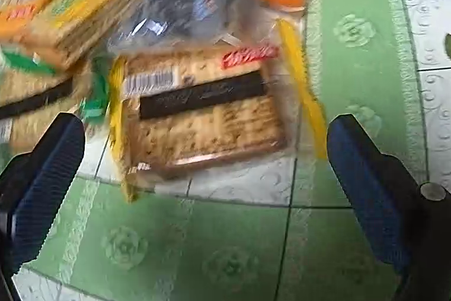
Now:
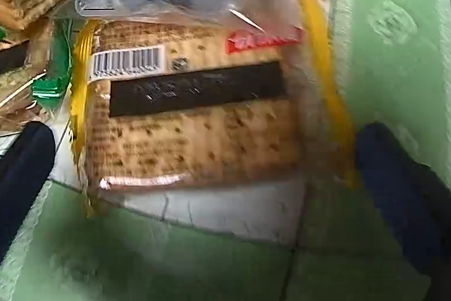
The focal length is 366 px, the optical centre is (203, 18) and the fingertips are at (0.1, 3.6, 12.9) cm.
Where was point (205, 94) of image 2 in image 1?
[208, 99]
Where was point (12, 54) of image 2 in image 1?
[59, 89]
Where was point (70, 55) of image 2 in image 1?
[106, 83]
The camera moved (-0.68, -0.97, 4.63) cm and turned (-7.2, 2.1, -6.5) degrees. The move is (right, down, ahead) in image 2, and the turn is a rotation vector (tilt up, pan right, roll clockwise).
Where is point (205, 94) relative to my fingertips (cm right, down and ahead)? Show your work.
In image 1: (208, 99)
Lens distortion: small
Corrected for the turn = (208, 99) rotated by (7.2, -2.1, 6.5) degrees = (188, 51)
Parallax in y = 51 - 94 = -43 px
Pixels from centre = 51 - 18 = 33 px
Depth = (focal length · move down - pixels from centre · move ahead) / parallax = (366 · (-0.97) - 33 · 4.63) / (-43) = (-355.02 - 152.79) / (-43) = -507.81 / (-43) = 11.8 cm
Right of the camera = (x - centre x) · depth / focal length = (205 - 203) · 11.8 / 366 = 0.1 cm
Down from the camera = (y - centre y) · depth / focal length = (94 - 18) · 11.8 / 366 = 2.5 cm
From the fingertips = (right, down, depth) - fingertips = (0.1, 2.5, 11.8) - (0.1, 3.6, 12.9) = (0.0, -1.1, -1.1) cm
Between the fingers? maybe
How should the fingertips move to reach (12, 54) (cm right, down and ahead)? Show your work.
In image 1: (59, 89)
Lens distortion: too large to triangulate
Depth by eye ≈ 13.8 cm
Right of the camera ≈ -8.0 cm
Down from the camera ≈ 1.5 cm
From the fingertips = (right, down, depth) - fingertips = (-8.0, 1.5, 13.8) - (0.1, 3.6, 12.9) = (-8.1, -2.1, 0.9) cm
Between the fingers? no
